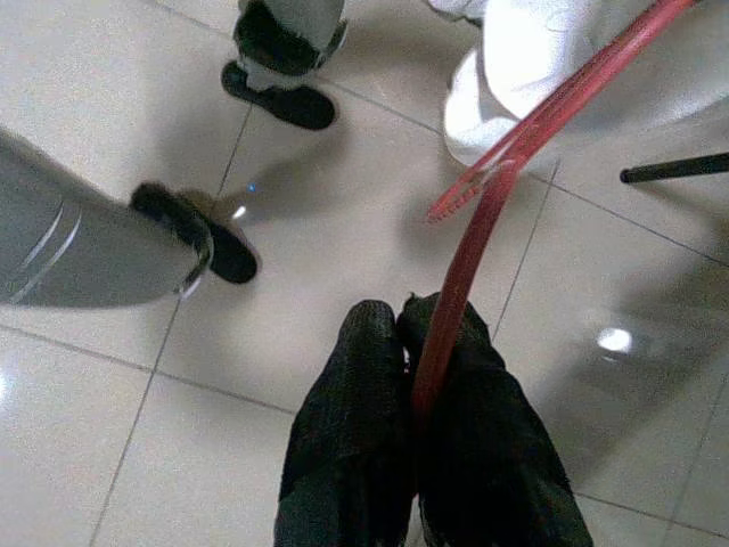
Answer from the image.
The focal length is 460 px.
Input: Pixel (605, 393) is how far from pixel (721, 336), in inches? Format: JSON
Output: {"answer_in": 11.0}
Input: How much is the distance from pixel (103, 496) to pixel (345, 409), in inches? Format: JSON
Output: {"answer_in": 31.4}
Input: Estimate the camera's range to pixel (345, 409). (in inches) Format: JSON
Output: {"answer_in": 2.4}
